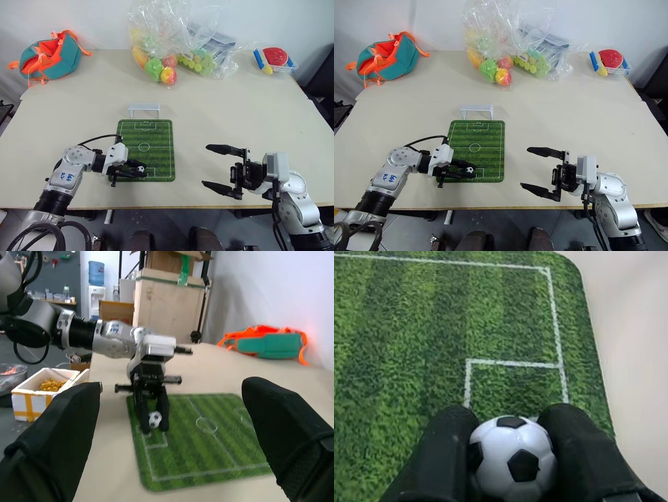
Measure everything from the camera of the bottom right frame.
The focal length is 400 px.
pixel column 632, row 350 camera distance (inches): 5.3
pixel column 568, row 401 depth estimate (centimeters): 11.6
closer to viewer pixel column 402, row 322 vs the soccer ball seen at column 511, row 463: soccer ball seen at column 511, row 463
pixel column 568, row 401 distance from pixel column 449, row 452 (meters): 0.055
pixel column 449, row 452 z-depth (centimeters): 7.0
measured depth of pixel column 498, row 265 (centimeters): 15.5
